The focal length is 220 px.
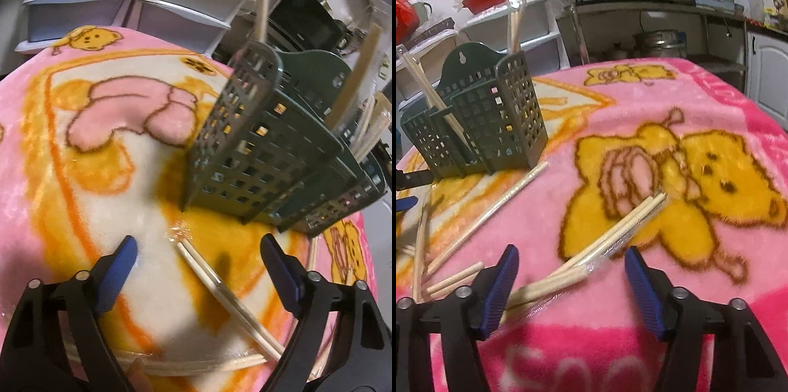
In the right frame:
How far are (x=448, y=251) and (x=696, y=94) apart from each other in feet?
1.369

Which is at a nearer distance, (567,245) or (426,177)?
(567,245)

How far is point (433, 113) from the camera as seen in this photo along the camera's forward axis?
188 millimetres

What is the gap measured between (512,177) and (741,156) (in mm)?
256

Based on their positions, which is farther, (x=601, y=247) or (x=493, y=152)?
(x=493, y=152)

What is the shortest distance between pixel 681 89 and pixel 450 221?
406 millimetres

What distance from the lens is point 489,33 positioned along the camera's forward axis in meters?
0.529

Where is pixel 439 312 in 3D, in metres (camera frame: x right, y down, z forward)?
(-0.055, 0.043, 0.055)

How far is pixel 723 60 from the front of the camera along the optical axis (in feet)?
3.507

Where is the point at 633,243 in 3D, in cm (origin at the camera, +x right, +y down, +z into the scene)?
(3.0, 3.3, 14.8)

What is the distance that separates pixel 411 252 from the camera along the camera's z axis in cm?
16.8

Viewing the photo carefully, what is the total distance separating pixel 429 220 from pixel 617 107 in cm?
28.1

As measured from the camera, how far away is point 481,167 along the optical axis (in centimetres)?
24.2

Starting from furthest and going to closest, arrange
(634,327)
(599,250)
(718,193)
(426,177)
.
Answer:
(426,177), (718,193), (599,250), (634,327)

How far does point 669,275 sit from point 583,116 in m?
0.222

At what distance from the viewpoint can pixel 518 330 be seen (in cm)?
11.2

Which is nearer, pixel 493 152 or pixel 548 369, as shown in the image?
pixel 548 369

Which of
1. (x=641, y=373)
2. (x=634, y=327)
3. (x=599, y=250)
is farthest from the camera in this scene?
(x=599, y=250)

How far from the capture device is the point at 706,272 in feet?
0.394

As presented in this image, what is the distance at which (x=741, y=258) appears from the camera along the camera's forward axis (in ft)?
0.392

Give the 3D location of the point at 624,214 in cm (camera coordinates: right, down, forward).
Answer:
(2.6, 1.4, 16.7)

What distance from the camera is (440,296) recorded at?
13.2 cm

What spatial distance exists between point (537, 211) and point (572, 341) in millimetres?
115
